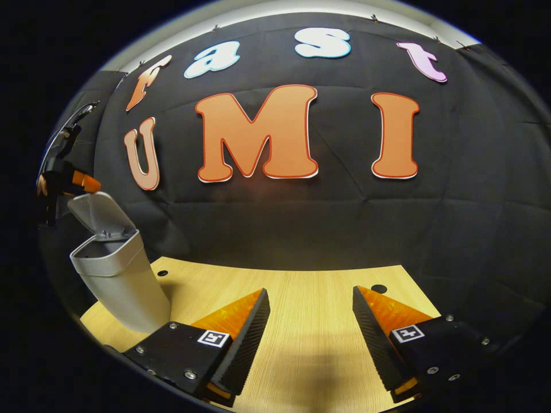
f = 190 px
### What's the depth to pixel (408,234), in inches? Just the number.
21

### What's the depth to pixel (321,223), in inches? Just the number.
22

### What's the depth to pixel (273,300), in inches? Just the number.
20

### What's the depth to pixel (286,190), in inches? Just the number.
22

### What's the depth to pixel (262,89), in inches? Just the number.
18

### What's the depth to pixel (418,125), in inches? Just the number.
16

